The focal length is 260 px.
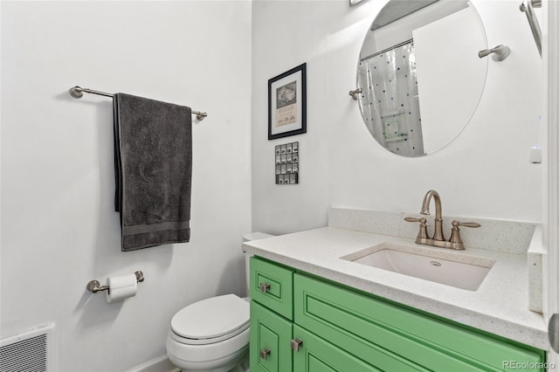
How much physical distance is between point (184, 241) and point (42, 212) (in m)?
0.64

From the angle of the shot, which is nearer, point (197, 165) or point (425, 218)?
point (425, 218)

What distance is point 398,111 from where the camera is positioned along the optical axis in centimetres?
115

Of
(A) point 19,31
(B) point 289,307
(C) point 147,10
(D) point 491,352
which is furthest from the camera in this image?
(C) point 147,10

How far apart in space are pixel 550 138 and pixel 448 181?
741 millimetres

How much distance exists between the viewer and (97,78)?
4.23ft

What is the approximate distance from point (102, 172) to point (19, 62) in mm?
545

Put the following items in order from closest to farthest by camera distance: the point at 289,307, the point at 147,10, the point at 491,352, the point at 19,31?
1. the point at 491,352
2. the point at 289,307
3. the point at 19,31
4. the point at 147,10

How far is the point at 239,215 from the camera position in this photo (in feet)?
6.09

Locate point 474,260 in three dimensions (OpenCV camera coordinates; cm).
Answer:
(62, 24, 81)

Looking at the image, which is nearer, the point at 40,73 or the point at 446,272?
the point at 446,272

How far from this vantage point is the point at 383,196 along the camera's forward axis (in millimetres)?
1188

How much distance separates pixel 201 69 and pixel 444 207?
61.4 inches

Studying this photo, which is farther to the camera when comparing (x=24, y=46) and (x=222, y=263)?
(x=222, y=263)

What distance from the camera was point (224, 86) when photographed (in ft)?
5.81

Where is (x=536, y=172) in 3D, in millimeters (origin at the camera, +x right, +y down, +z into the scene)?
(823, -43, 826)

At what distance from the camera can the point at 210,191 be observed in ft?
5.58

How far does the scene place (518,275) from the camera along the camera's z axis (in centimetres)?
66

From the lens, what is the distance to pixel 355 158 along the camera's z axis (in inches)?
51.0

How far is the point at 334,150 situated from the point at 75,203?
51.3 inches

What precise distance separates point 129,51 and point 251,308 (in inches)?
56.7

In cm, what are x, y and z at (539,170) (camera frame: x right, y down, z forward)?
(83, -5, 82)

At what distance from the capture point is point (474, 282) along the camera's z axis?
31.7 inches
